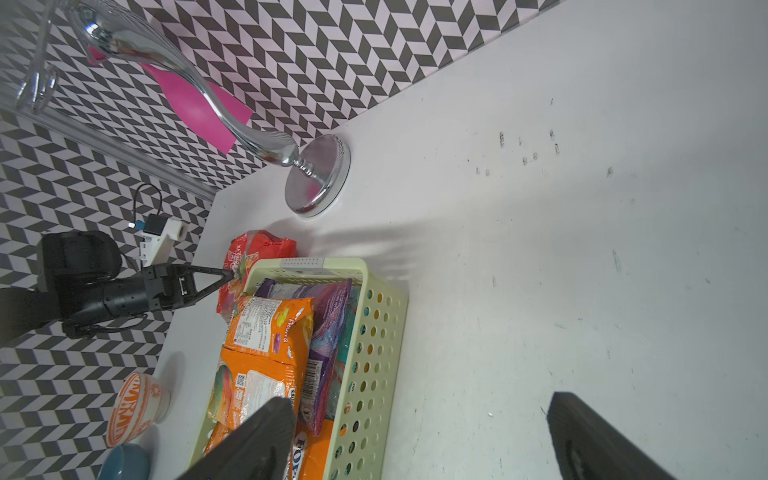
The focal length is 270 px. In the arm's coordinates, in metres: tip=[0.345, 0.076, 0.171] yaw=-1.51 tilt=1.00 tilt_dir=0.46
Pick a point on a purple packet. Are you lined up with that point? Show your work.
Purple packet: pixel (328, 316)
Spot straight below the gripper: (506, 390)
Error right in the image ≈ -0.160 m
Error up in the image ≈ 0.063 m
Image right, in the arm's axes = (cos(yaw), sin(yaw)) = (cos(-1.51), sin(-1.51)) = (0.061, -0.998)
Image up, in the arm's axes = (-sin(yaw), cos(yaw)) = (0.998, 0.061)
Move = error right · image right + error up · image up = -0.160 · (0.061, -0.998) + 0.063 · (0.998, 0.061) = (0.053, 0.164) m
Target = tip + move = (0.345, 0.076) + (0.053, 0.164) = (0.398, 0.240) m
Length of the move = √(0.053² + 0.164²) = 0.172 m
Lined up (within 0.02 m)? 0.172 ≥ 0.02, so no
